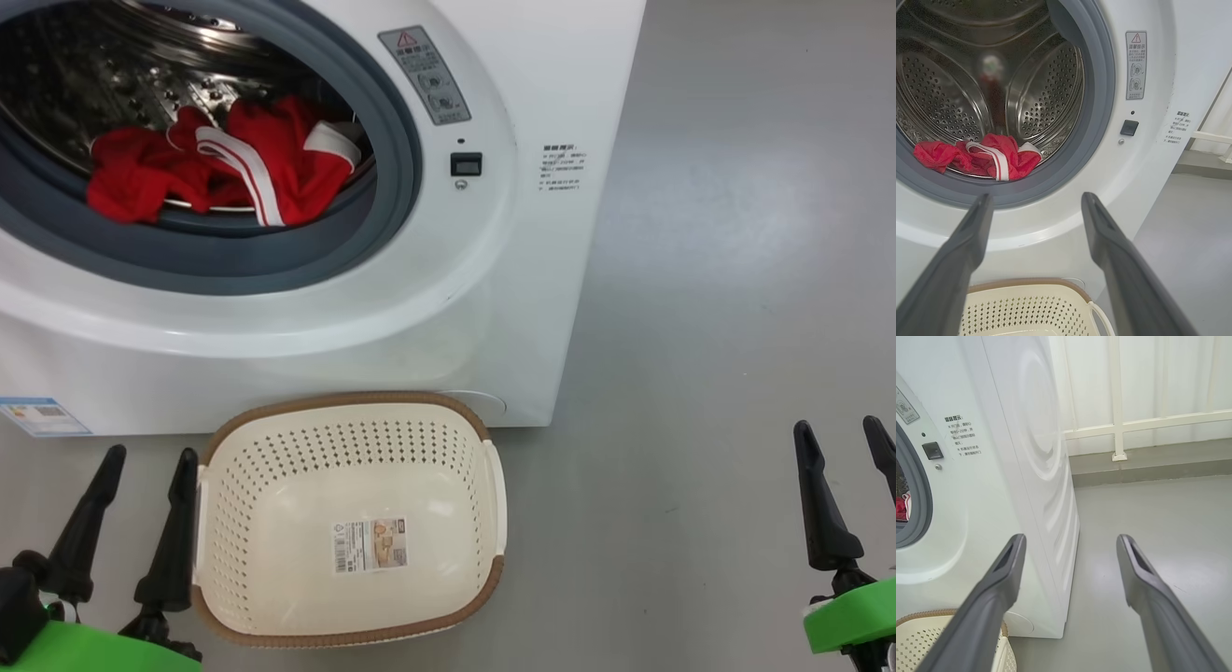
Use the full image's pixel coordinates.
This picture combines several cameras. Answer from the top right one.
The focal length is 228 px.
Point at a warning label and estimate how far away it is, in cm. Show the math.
Position in the image: (1136, 65)
Edge pixels: (1136, 30), (1136, 99)
Size in pixels = 99 - 30 = 69 px
Actual size ≈ 8.4 cm
Distance from the camera = focal length * actual size / size in pixels = 228 * 8.4 / 69 = 27.8 cm
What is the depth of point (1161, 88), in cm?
30.2
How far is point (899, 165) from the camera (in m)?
0.32
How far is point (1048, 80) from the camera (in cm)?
61.8
